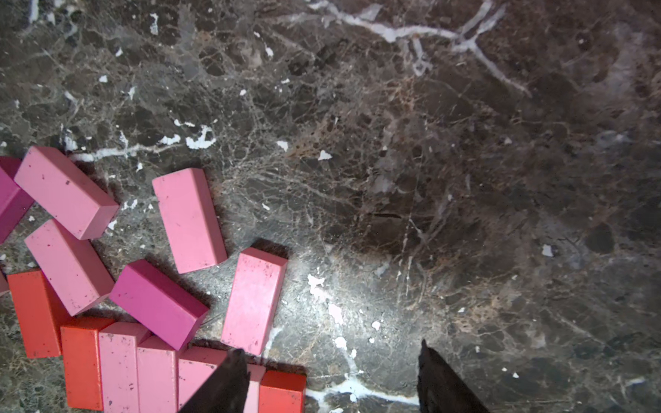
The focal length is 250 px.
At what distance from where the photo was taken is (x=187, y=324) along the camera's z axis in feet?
0.555

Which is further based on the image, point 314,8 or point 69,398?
point 69,398

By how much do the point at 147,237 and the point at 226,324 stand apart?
8.4 cm

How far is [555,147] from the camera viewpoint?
150mm

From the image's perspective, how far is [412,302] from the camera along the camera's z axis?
0.546 feet

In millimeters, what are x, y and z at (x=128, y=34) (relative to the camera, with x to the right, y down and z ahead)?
(-136, -107, 173)

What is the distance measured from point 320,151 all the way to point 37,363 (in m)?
0.279

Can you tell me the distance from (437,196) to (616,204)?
10.3cm

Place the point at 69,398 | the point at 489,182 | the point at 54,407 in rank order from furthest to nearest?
the point at 54,407 → the point at 69,398 → the point at 489,182

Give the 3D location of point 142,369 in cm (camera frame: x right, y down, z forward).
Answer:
(-13.4, 10.8, 17.5)

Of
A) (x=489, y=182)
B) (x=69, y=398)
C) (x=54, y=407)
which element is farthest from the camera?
(x=54, y=407)

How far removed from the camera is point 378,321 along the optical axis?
17.0cm

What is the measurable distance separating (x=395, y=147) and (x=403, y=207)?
0.117 ft

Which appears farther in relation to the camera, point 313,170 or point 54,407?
point 54,407

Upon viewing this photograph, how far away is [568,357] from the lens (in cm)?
15.8

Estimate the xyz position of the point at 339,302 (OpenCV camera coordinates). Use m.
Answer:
(0.006, 0.062, 0.172)

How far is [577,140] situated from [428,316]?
0.436 ft

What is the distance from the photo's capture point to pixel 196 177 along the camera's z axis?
0.164 meters

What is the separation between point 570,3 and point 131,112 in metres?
0.278

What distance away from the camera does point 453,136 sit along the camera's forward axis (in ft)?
0.513

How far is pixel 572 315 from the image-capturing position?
156 millimetres

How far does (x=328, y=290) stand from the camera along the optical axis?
6.78 inches

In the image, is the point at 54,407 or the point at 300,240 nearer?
the point at 300,240
